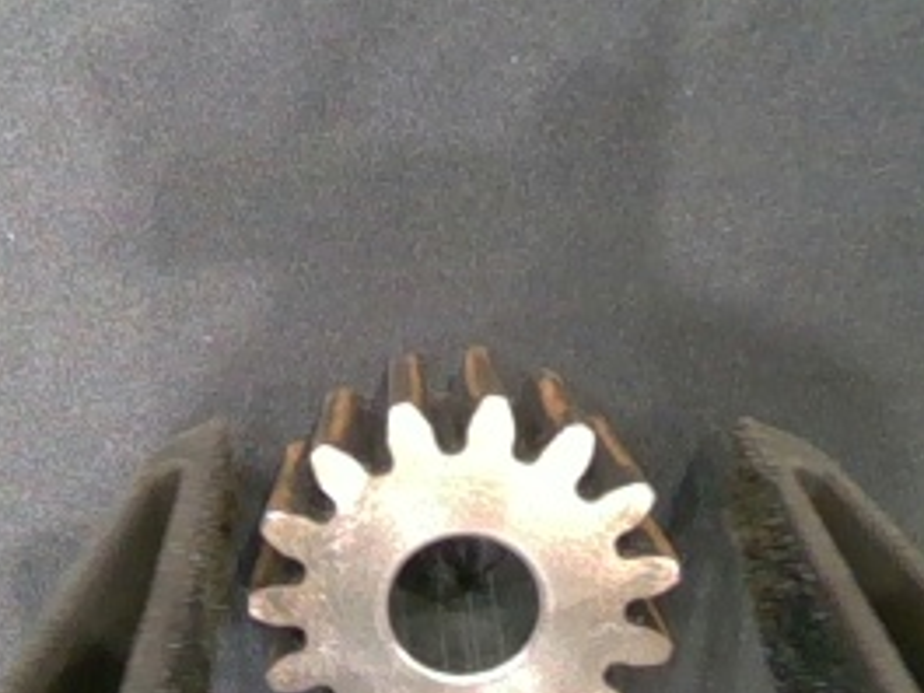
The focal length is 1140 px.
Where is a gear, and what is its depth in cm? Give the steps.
Location: (400, 537)
Endpoints: (268, 543), (653, 596)
Size in the image = √((653 − 268)² + (596 − 543)²) = 389 px
Real size ≈ 3.7 cm
Depth = focal length × real size / size in the image = 1140 × 3.7 / 389 = 10.8 cm
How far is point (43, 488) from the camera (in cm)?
13.5
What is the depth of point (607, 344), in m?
0.128
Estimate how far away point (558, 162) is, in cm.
12.2
